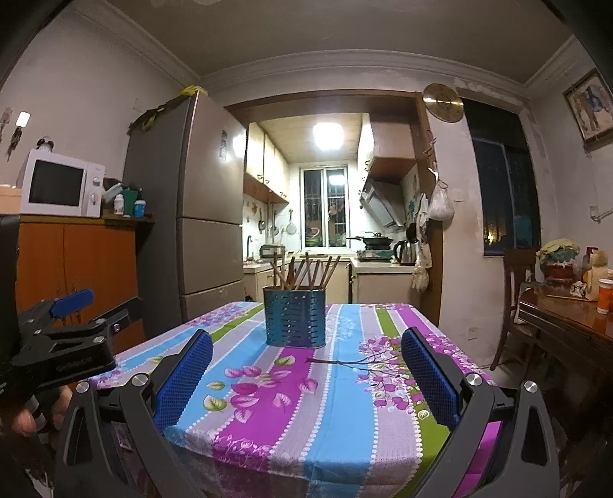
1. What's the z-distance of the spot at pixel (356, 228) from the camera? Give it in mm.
3622 mm.
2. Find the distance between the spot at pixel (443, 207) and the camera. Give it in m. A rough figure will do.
1.30 m.
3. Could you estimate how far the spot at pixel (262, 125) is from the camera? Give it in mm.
2306 mm.
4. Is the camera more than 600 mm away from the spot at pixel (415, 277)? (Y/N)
Y.
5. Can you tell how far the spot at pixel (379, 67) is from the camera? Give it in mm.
1339 mm.
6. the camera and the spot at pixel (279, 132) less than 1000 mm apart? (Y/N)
N.
